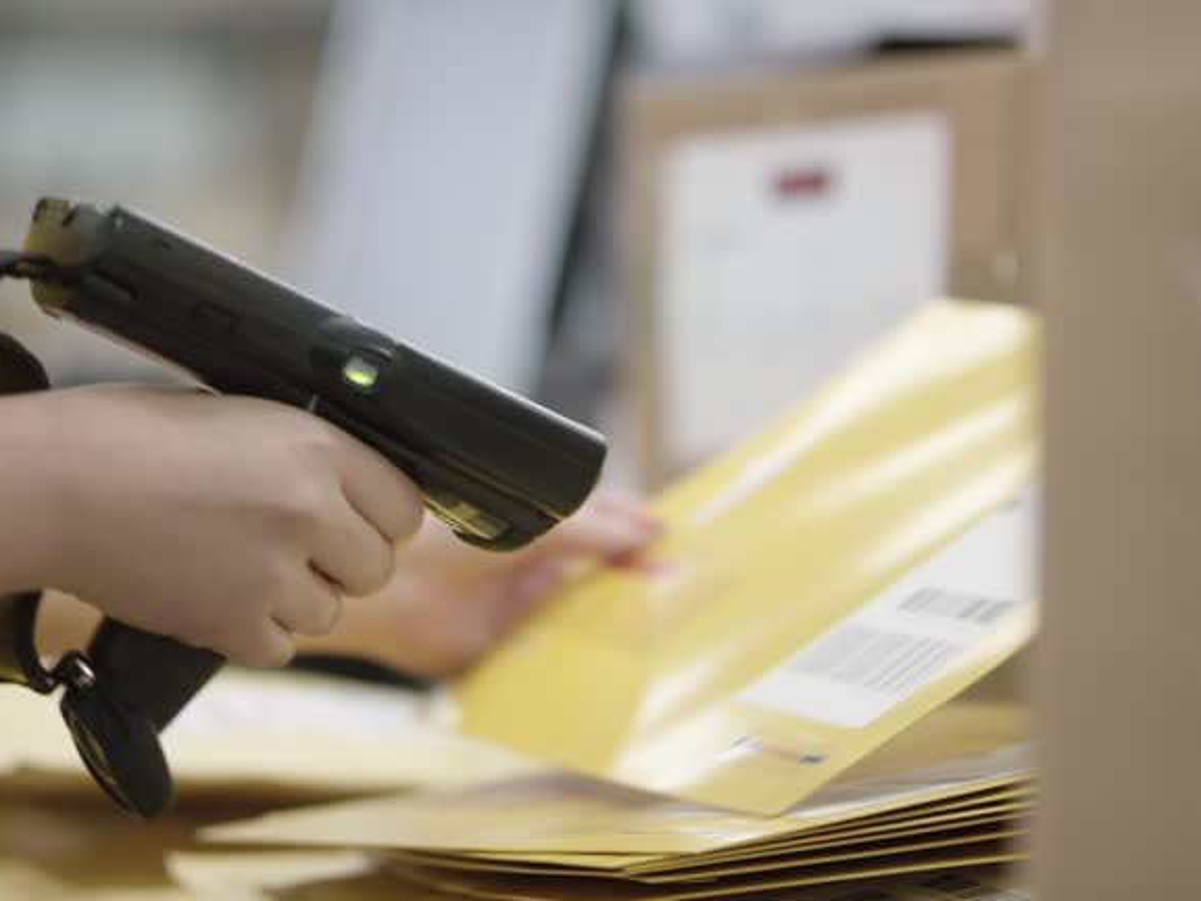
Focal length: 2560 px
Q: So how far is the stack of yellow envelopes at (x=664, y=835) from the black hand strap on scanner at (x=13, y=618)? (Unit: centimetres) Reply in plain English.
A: The distance from the stack of yellow envelopes at (x=664, y=835) to the black hand strap on scanner at (x=13, y=618) is 21.2 centimetres.
